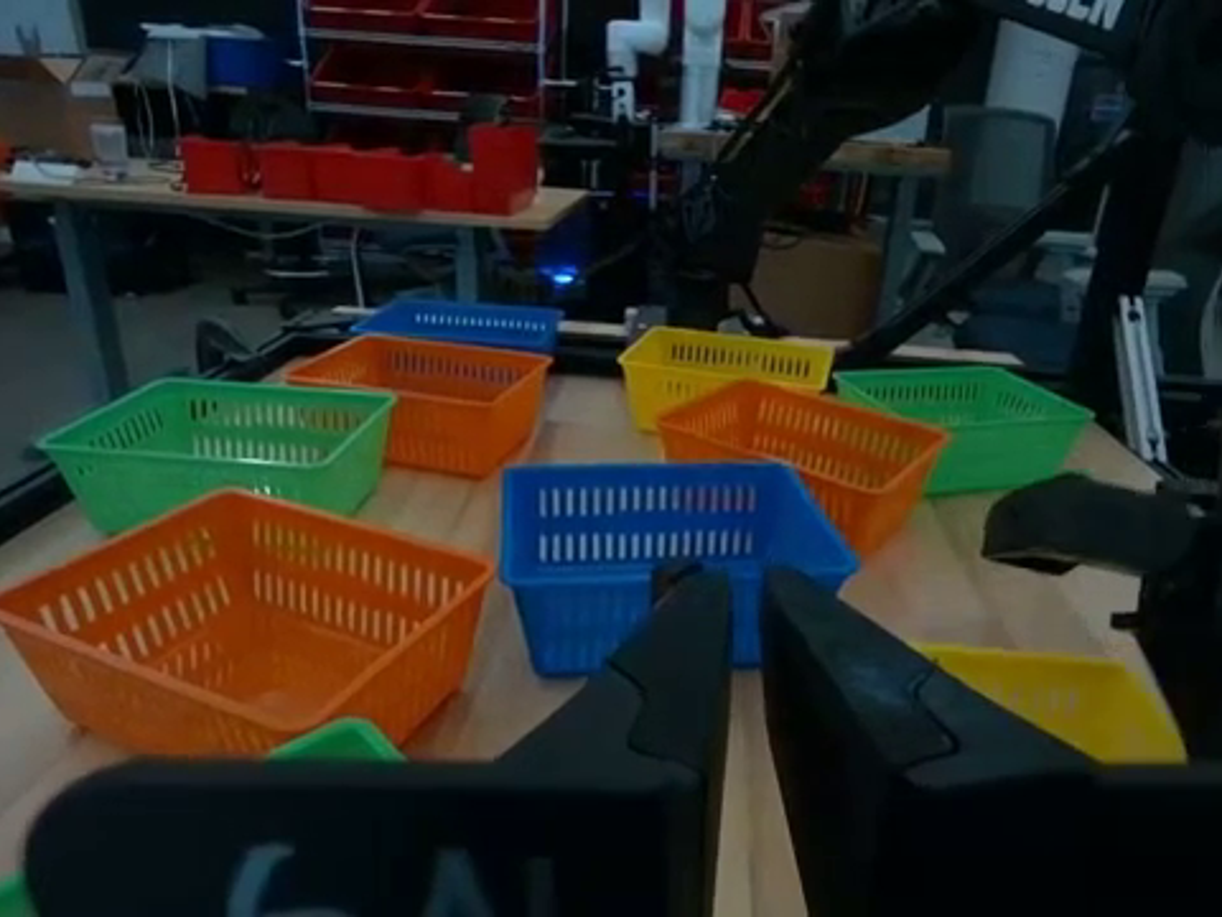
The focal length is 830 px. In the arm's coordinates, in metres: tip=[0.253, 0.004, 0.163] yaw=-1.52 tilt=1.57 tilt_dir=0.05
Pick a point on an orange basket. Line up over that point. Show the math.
Orange basket: at (260, 620)
Going straight down, the gripper lands: below the image
Offset right in the image: about -0.200 m
Offset up in the image: about 0.238 m
Image right, in the arm's axes = (cos(yaw), sin(yaw)) = (cos(-1.52), sin(-1.52)) = (0.051, -0.999)
Image up, in the arm's axes = (-sin(yaw), cos(yaw)) = (0.999, 0.051)
Move = offset right * image right + offset up * image up = -0.200 * (0.051, -0.999) + 0.238 * (0.999, 0.051) = (0.228, 0.212) m
Goal = tip + move = (0.253, 0.004) + (0.228, 0.212) = (0.481, 0.216) m
Distance to move = sqrt(0.228^2 + 0.212^2) = 0.311 m
Lined up before the move (within 0.02 m)? 0.311 >= 0.02, so no
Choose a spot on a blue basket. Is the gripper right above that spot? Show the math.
Blue basket: at (602, 520)
Going straight down, the gripper lands: below the image
Offset right in the image: about -0.049 m
Offset up in the image: about 0.327 m
Image right, in the arm's axes = (cos(yaw), sin(yaw)) = (cos(-1.52), sin(-1.52)) = (0.051, -0.999)
Image up, in the arm's axes = (-sin(yaw), cos(yaw)) = (0.999, 0.051)
Move = offset right * image right + offset up * image up = -0.049 * (0.051, -0.999) + 0.327 * (0.999, 0.051) = (0.324, 0.066) m
Goal = tip + move = (0.253, 0.004) + (0.324, 0.066) = (0.577, 0.070) m
Distance to move = sqrt(0.324^2 + 0.066^2) = 0.331 m
Lined up (within 0.02 m)? 0.331 >= 0.02, so no
